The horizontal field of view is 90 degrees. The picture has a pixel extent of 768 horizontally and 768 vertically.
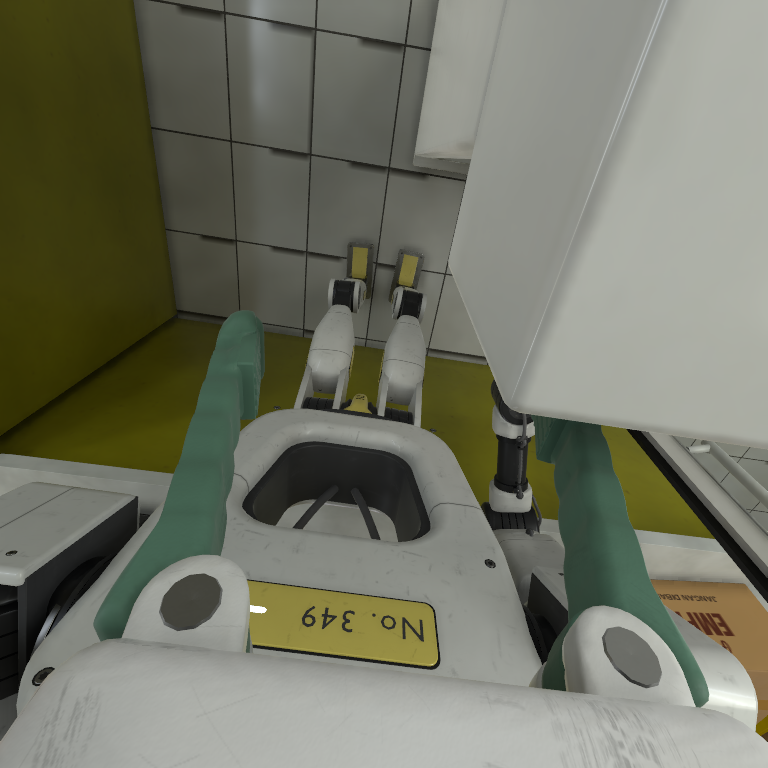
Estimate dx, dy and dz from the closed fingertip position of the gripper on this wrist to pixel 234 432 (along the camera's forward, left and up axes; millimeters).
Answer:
(-53, 57, -24)

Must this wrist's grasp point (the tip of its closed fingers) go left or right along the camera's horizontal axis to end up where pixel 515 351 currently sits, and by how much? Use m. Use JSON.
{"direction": "right", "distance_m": 0.022}

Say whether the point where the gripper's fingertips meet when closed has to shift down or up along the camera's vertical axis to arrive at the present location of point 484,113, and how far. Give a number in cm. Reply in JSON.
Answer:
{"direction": "up", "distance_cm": 11.5}

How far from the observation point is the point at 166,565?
7.2 cm

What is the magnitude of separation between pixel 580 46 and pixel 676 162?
3.7 centimetres

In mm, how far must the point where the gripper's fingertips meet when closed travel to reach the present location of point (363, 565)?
288

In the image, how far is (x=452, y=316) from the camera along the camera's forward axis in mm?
1690

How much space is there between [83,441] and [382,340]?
114.3cm

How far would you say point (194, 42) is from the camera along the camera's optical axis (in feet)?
4.11

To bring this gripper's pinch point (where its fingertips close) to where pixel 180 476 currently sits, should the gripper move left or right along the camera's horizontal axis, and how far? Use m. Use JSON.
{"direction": "left", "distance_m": 0.056}

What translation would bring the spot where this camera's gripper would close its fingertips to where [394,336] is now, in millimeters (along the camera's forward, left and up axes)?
(787, -17, 111)

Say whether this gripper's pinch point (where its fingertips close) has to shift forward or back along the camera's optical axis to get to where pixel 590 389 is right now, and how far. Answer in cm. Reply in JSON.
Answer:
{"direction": "back", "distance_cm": 8.7}

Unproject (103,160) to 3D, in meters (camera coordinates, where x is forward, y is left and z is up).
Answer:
(1.183, 0.866, 0.690)

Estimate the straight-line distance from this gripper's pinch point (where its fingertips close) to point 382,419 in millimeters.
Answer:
565

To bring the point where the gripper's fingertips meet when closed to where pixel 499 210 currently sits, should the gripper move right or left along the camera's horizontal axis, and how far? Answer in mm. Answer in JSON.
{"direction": "right", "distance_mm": 29}

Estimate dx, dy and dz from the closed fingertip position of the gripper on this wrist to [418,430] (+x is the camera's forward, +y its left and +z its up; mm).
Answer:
(501, -52, -91)

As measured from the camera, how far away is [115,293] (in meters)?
1.32

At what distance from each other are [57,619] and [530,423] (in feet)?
2.12

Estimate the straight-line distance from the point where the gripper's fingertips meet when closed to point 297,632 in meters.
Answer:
0.27

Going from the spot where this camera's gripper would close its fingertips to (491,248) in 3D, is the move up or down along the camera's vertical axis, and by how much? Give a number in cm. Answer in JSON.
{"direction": "up", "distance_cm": 3.7}
